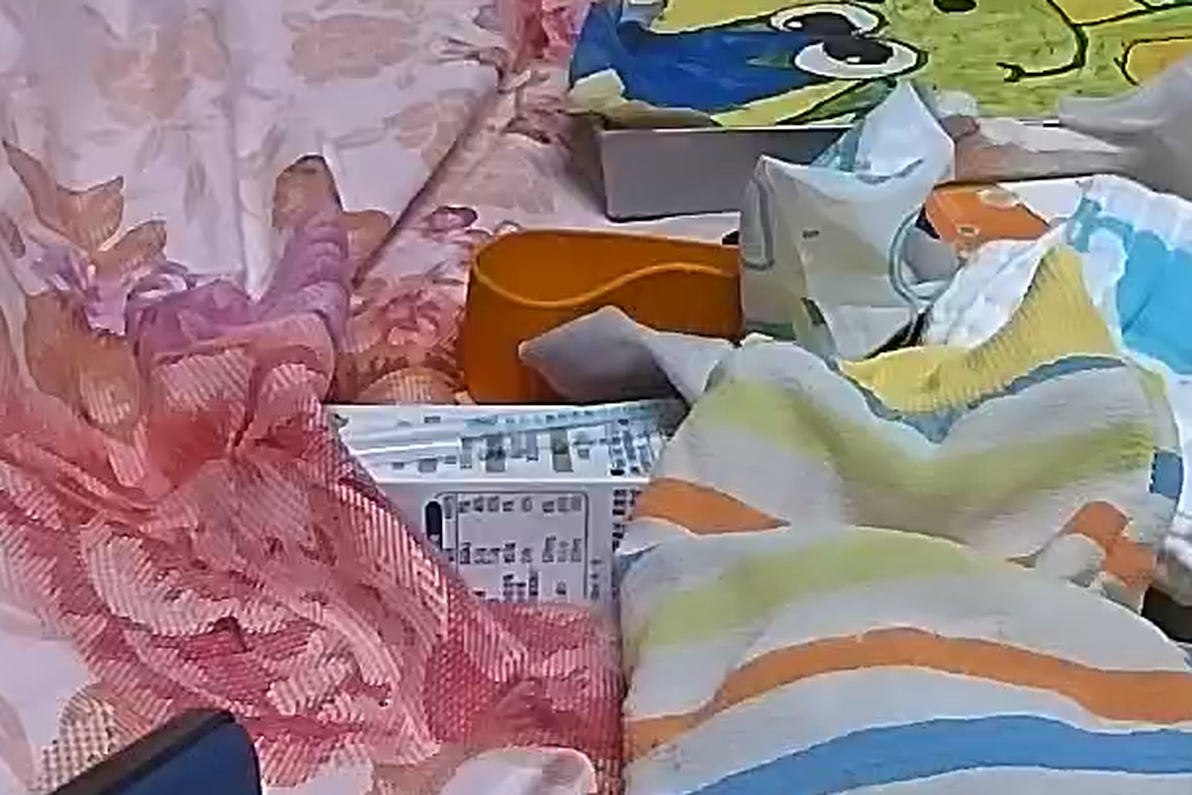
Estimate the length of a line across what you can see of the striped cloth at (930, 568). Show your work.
Physical size: about 11.2 cm
Edges: (622, 597), (1152, 548)
Size in pixels = sqrt((1152 - 622)^2 + (597 - 548)^2) = 532 px
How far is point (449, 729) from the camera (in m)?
0.278
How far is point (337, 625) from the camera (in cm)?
30.1
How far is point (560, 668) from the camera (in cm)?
28.9
